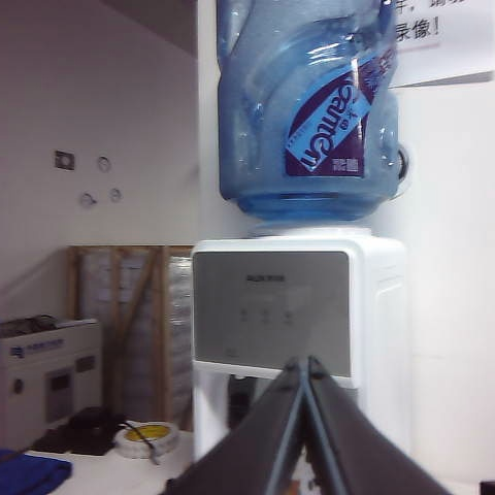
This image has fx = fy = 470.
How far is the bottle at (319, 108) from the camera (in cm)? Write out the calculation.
Physical span ≈ 25.0 cm
Opposite edges: (218, 110), (396, 108)
Span in the image = √((396 - 218)² + (110 - 108)²) = 178 px
Distance = focal length × physical span / span in the image = 470 × 25.0 / 178 = 66.0 cm
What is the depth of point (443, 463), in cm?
78.2
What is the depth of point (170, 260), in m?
2.397
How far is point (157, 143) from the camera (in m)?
3.441
